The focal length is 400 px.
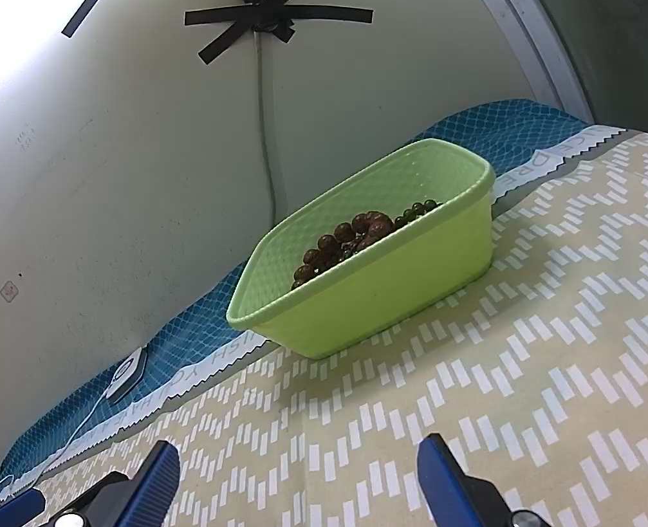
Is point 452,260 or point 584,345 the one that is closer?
point 584,345

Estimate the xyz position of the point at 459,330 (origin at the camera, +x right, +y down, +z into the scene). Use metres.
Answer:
(0.065, 0.030, 0.180)

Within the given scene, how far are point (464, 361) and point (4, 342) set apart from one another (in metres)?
0.632

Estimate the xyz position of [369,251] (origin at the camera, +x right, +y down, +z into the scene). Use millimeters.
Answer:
(20, -6, 179)

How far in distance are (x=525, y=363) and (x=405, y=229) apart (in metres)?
0.078

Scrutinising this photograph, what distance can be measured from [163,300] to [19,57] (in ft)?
1.295

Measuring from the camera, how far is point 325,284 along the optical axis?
18.6 centimetres

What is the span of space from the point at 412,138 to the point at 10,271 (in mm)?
555

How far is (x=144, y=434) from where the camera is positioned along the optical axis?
28.7 cm

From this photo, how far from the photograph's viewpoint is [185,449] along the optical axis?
232mm

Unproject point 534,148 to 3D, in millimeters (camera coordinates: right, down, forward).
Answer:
(181, -107, 299)

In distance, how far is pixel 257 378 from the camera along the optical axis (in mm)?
255

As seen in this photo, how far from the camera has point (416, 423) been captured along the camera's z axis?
150 millimetres

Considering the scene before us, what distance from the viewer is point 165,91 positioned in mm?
395

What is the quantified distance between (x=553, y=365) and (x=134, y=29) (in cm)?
49.2

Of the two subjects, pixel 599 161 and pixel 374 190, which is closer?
pixel 599 161

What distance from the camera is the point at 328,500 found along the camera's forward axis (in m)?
0.140

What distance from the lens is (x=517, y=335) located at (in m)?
0.156

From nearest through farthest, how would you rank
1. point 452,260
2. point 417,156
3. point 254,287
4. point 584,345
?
point 584,345, point 452,260, point 254,287, point 417,156

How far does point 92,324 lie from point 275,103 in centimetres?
37.3

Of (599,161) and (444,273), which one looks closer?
(444,273)

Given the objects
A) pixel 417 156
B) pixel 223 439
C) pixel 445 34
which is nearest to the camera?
pixel 223 439

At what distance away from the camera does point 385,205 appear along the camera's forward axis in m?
0.331
